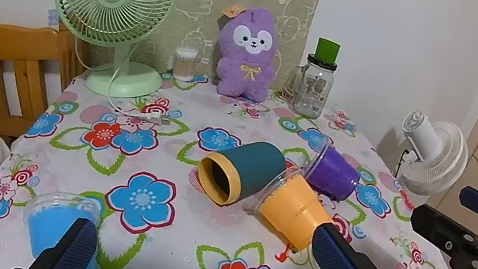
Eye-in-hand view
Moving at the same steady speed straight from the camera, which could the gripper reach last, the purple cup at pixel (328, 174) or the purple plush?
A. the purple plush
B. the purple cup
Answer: A.
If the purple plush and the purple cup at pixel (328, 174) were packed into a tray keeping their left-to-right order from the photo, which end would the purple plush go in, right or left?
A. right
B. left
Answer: B.
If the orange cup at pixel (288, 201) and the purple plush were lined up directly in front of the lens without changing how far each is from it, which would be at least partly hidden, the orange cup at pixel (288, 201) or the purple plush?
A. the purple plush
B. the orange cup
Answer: A.
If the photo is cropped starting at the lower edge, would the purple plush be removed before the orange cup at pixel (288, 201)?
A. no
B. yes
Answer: A.
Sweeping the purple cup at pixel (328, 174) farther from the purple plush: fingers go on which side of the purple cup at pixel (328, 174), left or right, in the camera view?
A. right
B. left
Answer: B.
